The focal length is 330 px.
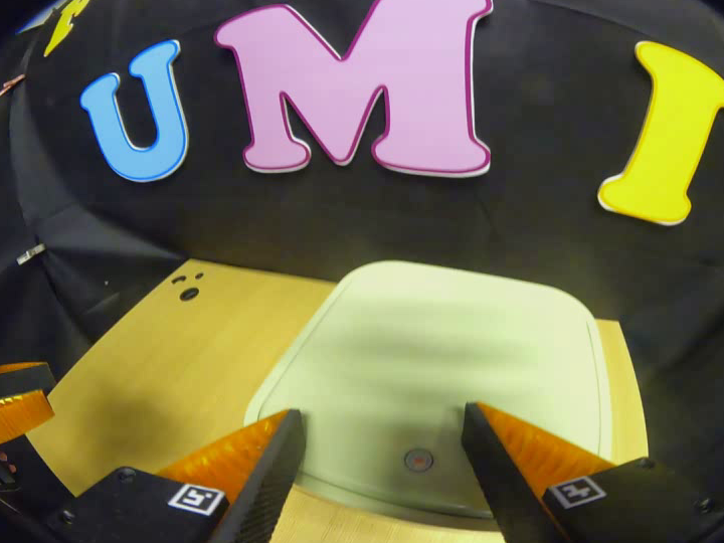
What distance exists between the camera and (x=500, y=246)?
0.48 m

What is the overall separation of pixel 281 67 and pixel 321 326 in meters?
0.38

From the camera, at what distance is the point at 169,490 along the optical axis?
0.06 metres

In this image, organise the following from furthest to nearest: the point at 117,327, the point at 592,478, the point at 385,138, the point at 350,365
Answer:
the point at 117,327 > the point at 385,138 > the point at 350,365 > the point at 592,478

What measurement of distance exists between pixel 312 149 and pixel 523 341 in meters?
0.39

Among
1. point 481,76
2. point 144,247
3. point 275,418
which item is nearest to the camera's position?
point 275,418

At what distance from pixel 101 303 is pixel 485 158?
110.9 cm

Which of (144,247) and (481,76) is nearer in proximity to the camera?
(481,76)

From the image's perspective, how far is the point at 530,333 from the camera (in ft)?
0.67

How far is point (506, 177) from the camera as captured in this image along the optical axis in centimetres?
38.8

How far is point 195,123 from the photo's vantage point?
1.396 ft

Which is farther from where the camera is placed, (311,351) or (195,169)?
(195,169)

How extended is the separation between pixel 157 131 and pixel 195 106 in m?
0.11

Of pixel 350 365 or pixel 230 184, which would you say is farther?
pixel 230 184

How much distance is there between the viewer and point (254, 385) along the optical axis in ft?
1.55

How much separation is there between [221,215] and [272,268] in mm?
177

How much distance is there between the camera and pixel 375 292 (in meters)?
0.26

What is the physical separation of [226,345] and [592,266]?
2.203 ft

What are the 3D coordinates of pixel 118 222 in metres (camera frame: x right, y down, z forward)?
(-0.669, -0.158, 0.694)

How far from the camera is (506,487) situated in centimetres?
7.9

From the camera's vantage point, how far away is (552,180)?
14.35 inches

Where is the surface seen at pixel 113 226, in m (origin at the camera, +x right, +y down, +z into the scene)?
(-0.705, -0.151, 0.710)

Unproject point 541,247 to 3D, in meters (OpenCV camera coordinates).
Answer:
(0.280, -0.045, 0.452)
